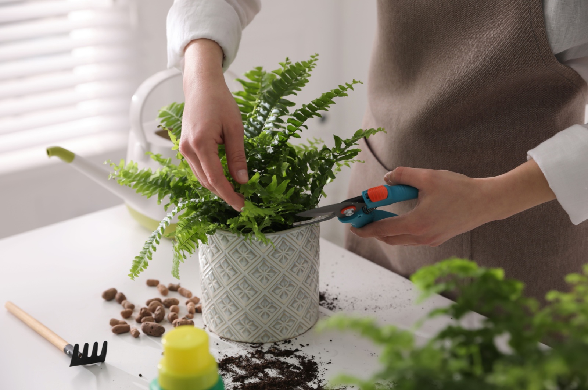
- From where this photo was taken, how far away is the pruning shears at (361, 206) in millimeters?
- 913 mm
- Is the breadth of the patterned white pot at (261, 285) smaller than 300 mm?
- yes
- What is the depth value of the boston fern at (266, 165) in millimeters?
- 895 mm
- how long is the boston fern at (266, 165)
I need it in millimeters.
- 335 mm
- Tell me the distance from the viewpoint to the watering can at (135, 153). I need it in millimeters.
- 1182 mm
